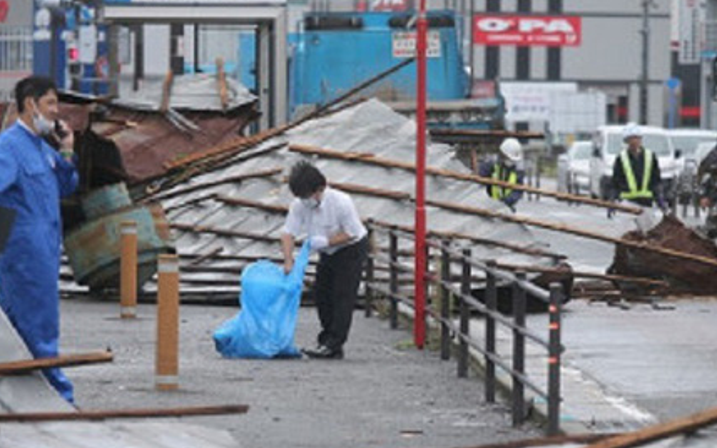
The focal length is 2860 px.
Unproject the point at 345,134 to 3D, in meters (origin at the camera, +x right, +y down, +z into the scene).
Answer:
(-0.14, -0.92, 29.62)

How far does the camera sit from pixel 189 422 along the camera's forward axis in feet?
49.9

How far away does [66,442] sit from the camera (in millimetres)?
12534

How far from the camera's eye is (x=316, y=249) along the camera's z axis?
21342 millimetres

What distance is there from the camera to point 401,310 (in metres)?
25.6

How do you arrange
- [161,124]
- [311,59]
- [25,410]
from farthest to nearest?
1. [311,59]
2. [161,124]
3. [25,410]

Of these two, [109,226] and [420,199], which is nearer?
[420,199]

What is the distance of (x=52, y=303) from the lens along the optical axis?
16.0 m

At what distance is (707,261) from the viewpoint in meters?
29.7

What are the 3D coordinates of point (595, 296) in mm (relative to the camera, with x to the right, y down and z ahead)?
(2427, 744, 29281)

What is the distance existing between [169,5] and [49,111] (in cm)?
2327

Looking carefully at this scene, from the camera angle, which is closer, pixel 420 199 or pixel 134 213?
pixel 420 199

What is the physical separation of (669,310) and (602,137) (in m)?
39.8

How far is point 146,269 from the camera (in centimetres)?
2730

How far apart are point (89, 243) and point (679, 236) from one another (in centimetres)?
681

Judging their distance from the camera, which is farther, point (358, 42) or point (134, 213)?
point (358, 42)

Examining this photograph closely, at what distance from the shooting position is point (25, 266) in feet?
52.1

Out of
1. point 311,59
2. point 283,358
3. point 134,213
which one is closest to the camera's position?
point 283,358

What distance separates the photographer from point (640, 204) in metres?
40.1

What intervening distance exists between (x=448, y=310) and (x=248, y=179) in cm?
820

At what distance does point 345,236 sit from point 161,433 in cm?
814

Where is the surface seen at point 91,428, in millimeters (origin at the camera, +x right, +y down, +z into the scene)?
(-1220, 934, 13050)

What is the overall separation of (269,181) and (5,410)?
1547 centimetres
